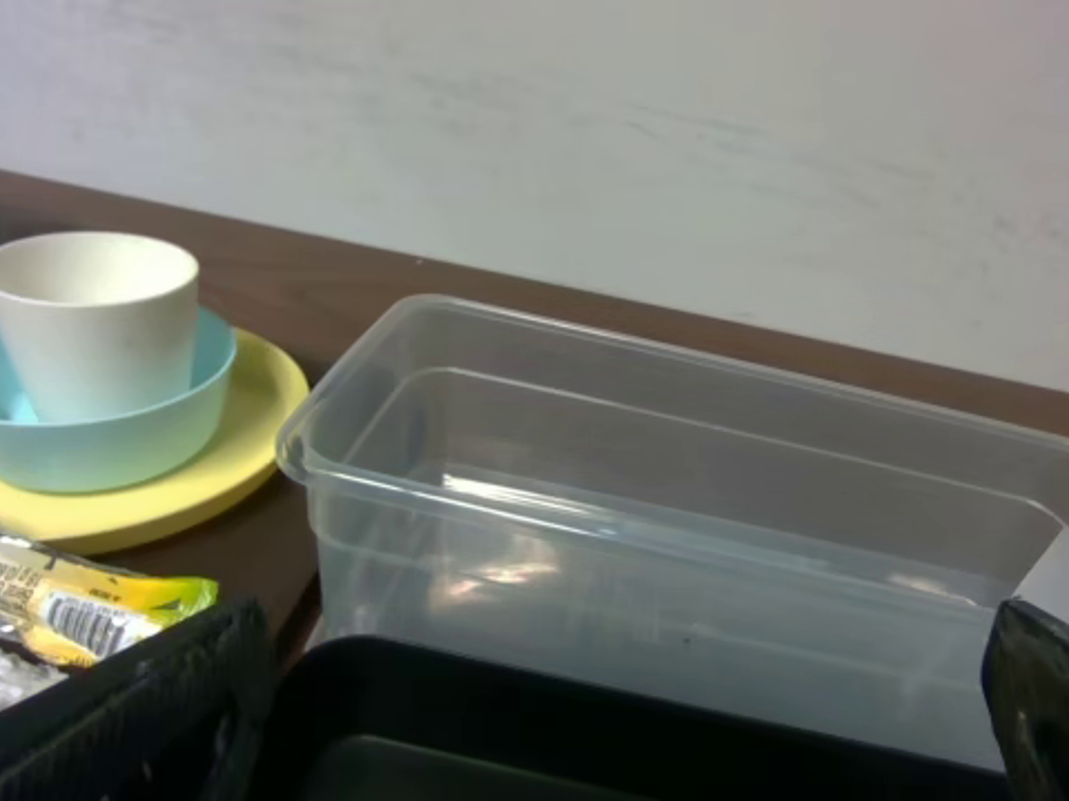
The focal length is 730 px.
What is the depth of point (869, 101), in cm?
51.4
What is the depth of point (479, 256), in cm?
59.9
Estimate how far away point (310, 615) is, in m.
0.283
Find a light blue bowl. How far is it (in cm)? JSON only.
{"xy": [99, 455], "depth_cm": 29.2}
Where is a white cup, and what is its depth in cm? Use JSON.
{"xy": [79, 357], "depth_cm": 28.6}
